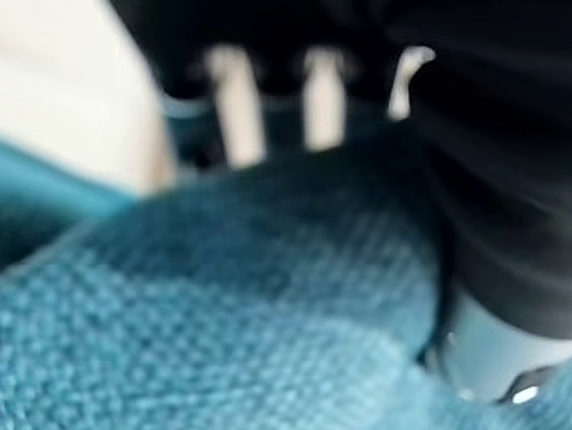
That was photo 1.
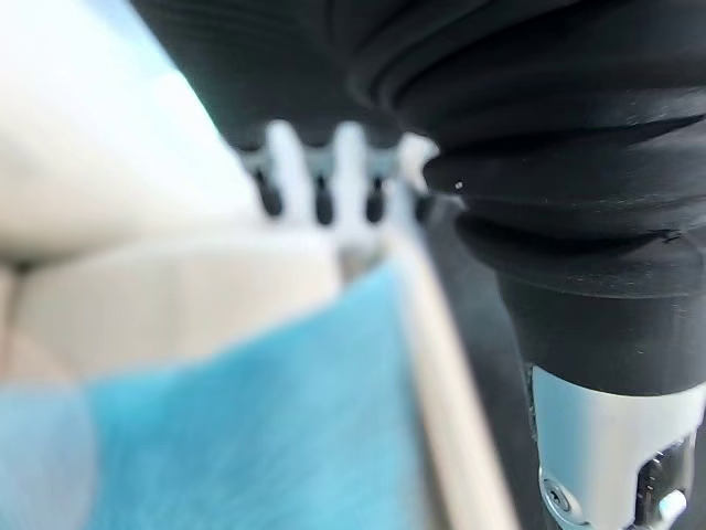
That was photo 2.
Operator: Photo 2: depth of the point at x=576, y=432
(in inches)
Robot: 3.9 inches
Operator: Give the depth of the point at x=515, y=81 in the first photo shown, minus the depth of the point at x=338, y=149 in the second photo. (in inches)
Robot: -4.2 inches
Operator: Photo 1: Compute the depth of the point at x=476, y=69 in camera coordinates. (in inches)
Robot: 2.5 inches
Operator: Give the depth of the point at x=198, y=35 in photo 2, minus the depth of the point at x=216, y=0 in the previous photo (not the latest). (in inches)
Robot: -0.8 inches
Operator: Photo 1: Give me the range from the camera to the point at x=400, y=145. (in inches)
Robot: 3.3 inches
